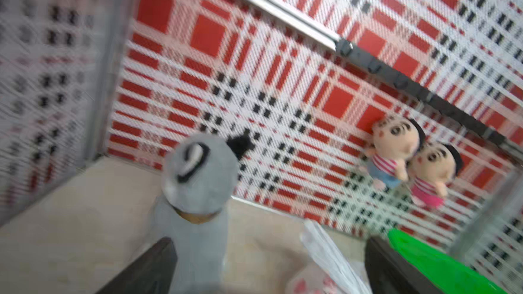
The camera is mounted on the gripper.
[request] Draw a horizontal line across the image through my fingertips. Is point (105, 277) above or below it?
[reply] Below
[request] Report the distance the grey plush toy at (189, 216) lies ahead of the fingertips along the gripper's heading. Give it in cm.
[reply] About 14 centimeters
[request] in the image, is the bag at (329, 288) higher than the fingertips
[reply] No
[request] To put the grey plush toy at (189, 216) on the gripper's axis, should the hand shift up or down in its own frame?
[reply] Down
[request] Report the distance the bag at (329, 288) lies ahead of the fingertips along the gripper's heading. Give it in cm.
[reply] About 10 centimeters
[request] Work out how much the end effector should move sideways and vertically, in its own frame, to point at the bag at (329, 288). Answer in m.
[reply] Right by 0.09 meters / down by 0.22 meters
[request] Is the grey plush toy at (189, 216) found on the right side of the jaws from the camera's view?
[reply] No
